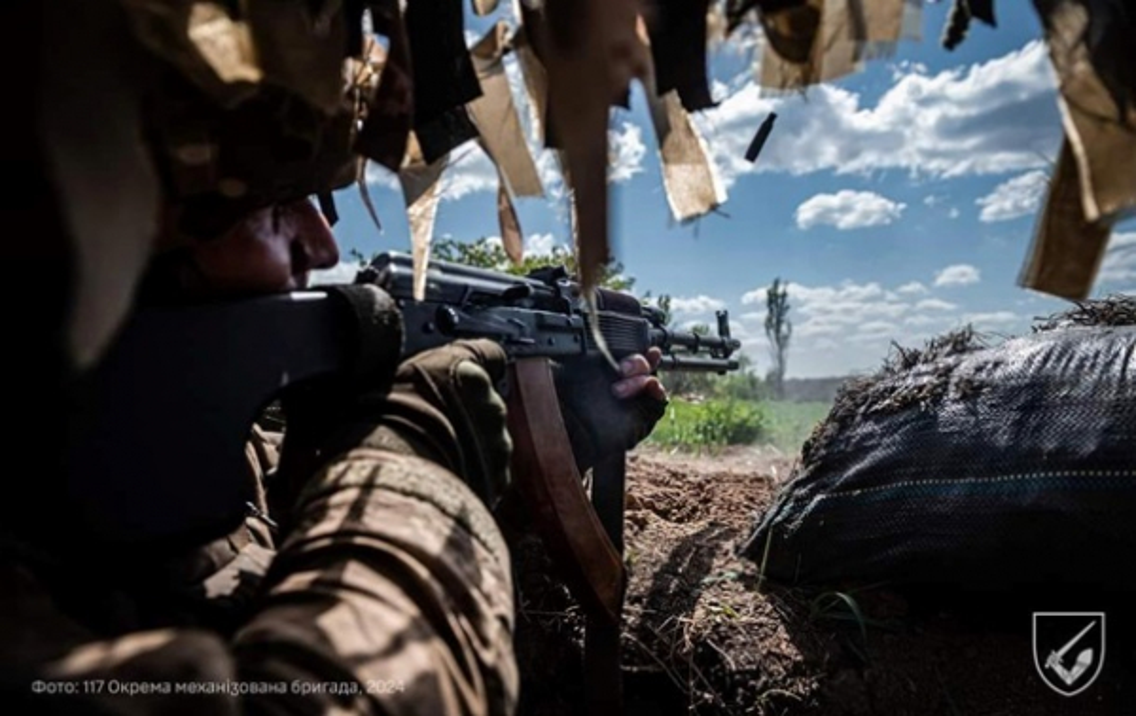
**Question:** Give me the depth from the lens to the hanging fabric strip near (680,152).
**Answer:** 62.6 cm

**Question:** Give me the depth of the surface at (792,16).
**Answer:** 56.7 cm

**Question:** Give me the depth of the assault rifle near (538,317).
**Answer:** 112.1 cm

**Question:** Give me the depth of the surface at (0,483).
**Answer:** 58.1 cm

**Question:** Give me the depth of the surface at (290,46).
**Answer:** 53.1 cm

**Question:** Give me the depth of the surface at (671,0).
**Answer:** 57.7 cm

